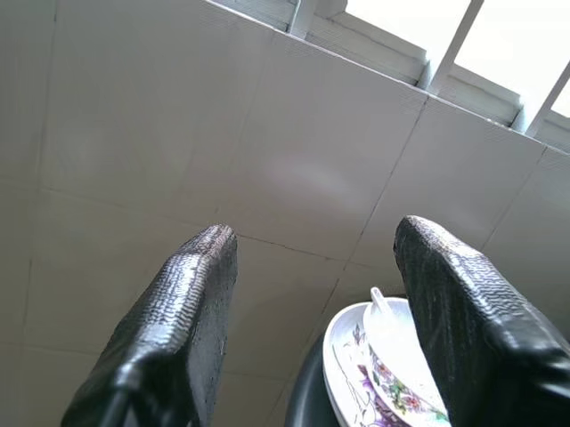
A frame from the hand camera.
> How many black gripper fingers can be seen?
Two
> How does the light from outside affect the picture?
The window panes are blown out to white, while the tiles below look dim and grey.
> Quick one: pixel <378, 342> or pixel <364, 140>, which is farther out from the camera?
Pixel <364, 140>.
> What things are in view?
Gripper fingers, white floral dishes, a spoon-like handle, tiles, a barred window
> Report the depth value at the spoon at <382, 305>. [centimetres]
35.3 centimetres.
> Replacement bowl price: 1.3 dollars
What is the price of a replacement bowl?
1.3 dollars
